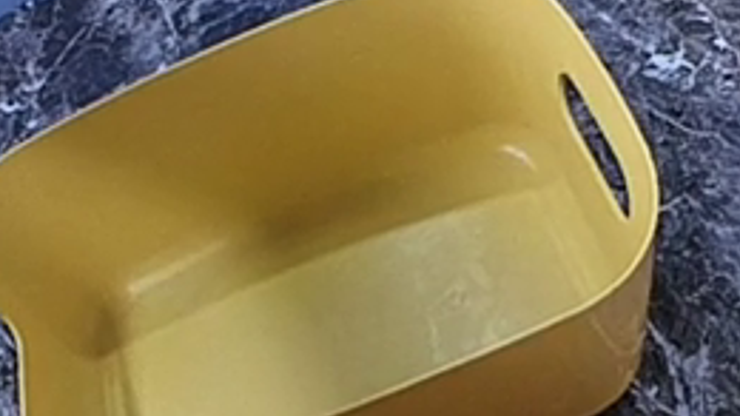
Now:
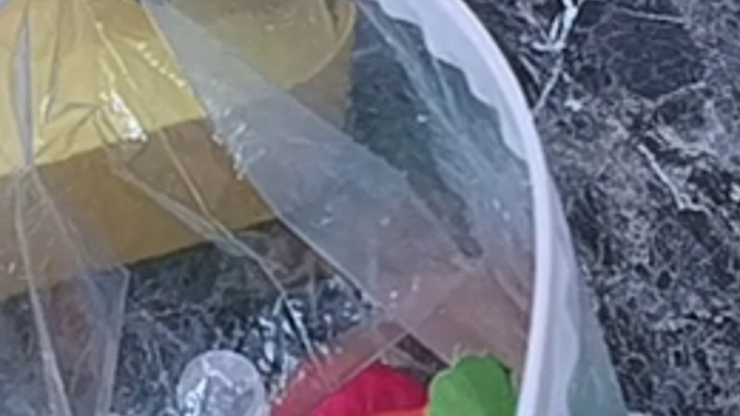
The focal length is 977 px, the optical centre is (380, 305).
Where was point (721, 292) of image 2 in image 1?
out of view
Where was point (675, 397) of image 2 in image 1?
out of view
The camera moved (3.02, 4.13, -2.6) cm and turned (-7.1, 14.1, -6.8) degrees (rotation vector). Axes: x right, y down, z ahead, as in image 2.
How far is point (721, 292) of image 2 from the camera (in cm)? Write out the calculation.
Same point in image 1: out of view, so can't triangulate
Depth ≈ 44.9 cm
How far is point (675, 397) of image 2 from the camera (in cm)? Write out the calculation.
Same point in image 1: out of view, so can't triangulate
Depth ≈ 42.7 cm
